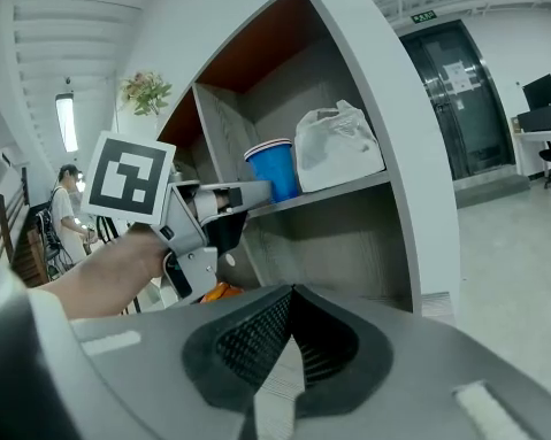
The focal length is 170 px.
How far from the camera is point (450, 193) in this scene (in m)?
0.201

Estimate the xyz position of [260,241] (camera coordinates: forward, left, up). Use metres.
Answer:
(0.342, 0.030, -0.043)

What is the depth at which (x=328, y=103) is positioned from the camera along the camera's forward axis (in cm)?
26.7

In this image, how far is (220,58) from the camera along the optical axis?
22.4 cm

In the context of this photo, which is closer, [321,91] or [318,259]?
[321,91]

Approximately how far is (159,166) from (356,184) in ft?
0.610

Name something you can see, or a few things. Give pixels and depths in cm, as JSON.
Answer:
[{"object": "bag", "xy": [335, 147], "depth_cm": 17.2}, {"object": "cup", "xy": [273, 170], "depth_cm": 24.2}]

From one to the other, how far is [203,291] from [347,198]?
0.281 m

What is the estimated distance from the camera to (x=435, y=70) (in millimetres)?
1145

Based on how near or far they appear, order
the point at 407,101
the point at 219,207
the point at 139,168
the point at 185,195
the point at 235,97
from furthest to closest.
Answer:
1. the point at 235,97
2. the point at 407,101
3. the point at 219,207
4. the point at 185,195
5. the point at 139,168

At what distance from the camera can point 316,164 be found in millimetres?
191

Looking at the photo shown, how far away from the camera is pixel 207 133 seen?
284mm

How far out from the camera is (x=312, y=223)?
1.234ft

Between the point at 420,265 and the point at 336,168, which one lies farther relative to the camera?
the point at 420,265

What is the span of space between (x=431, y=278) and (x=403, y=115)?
31.4 centimetres

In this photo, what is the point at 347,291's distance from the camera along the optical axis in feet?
1.260

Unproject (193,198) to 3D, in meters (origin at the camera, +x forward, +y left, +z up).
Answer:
(0.154, 0.076, 0.019)

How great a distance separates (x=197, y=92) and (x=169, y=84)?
400 millimetres
